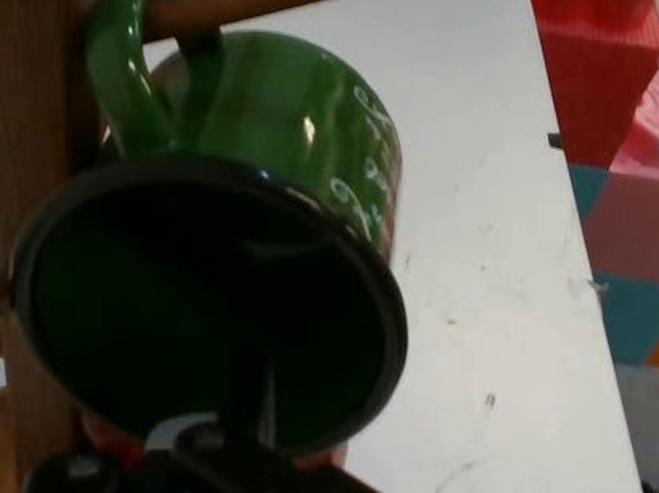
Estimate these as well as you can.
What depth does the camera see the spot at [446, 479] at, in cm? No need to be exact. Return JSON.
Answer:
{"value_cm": 47}
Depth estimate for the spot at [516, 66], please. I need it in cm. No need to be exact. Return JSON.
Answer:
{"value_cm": 71}
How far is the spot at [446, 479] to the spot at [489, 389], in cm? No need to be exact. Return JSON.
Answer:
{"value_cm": 6}
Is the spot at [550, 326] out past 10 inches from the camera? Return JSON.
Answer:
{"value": true}
